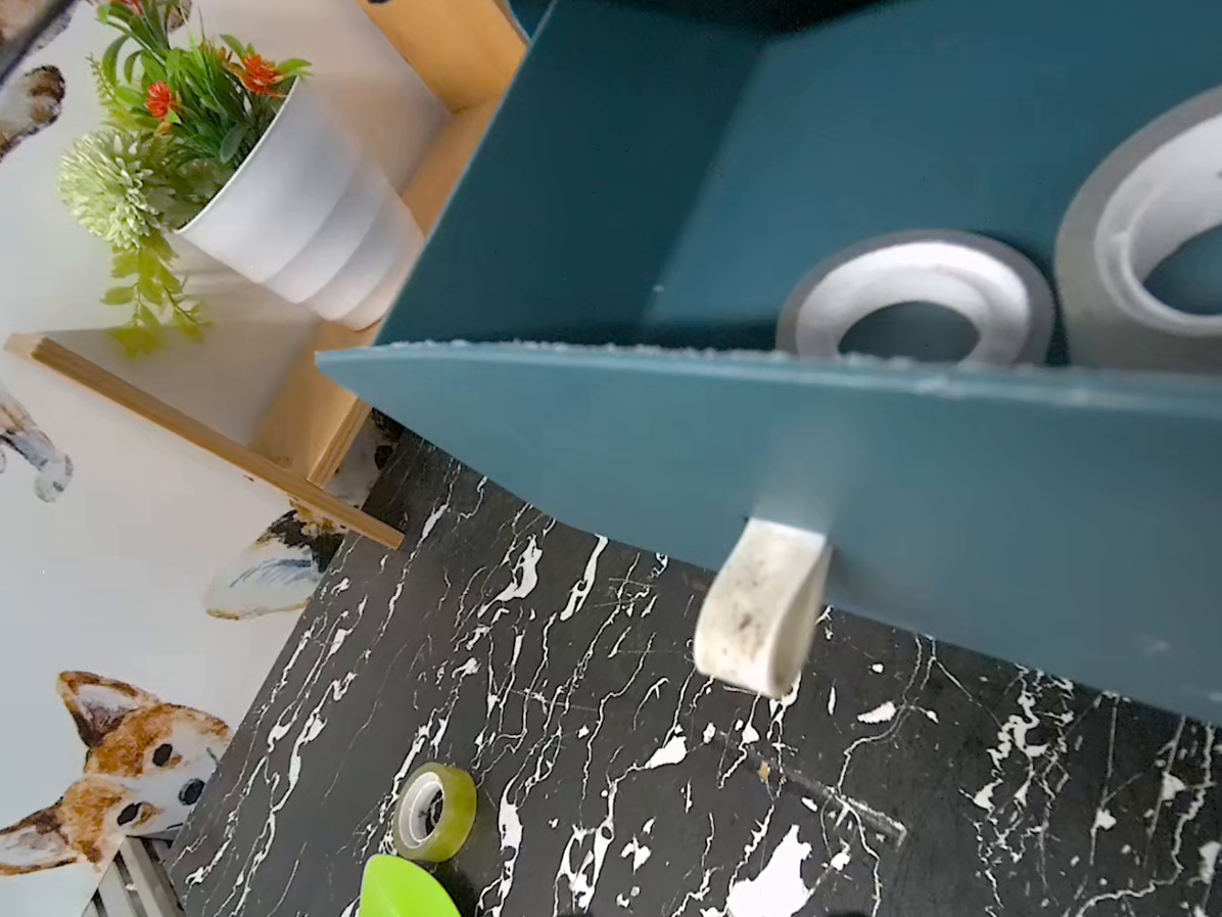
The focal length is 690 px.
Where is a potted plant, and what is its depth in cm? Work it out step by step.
Location: (224, 162)
Edges: (71, 209), (329, 112)
Size in the image = sqrt((329 - 71)^2 + (209 - 112)^2) = 276 px
Physical size: about 16.5 cm
Distance = focal length * physical size / size in the image = 690 * 16.5 / 276 = 41.2 cm
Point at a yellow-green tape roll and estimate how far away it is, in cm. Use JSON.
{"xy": [435, 806], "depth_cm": 37.2}
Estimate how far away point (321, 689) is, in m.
0.492
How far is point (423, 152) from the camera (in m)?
0.624
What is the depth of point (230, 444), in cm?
42.9
